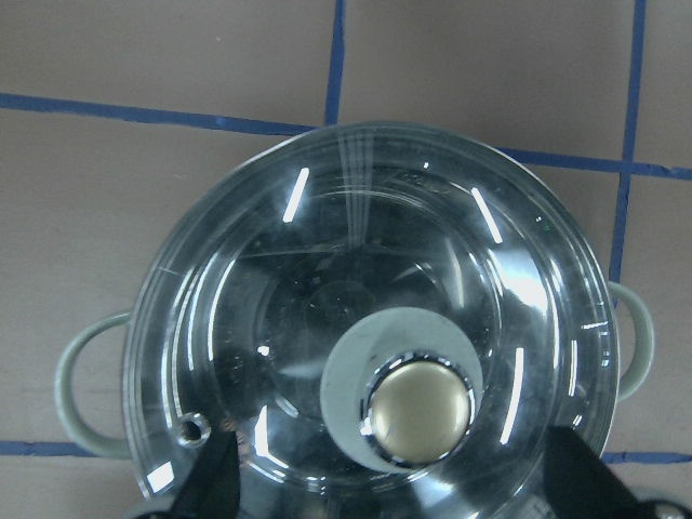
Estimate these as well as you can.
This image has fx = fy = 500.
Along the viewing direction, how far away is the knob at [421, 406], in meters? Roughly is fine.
0.19 m.
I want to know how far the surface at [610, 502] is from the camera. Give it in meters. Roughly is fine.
0.11 m.
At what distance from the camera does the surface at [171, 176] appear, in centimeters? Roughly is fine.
36 cm.
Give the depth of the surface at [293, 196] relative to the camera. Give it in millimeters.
253 mm.
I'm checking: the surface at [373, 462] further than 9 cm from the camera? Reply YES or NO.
YES.
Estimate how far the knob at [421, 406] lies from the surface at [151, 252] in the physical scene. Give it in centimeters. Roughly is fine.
25 cm.
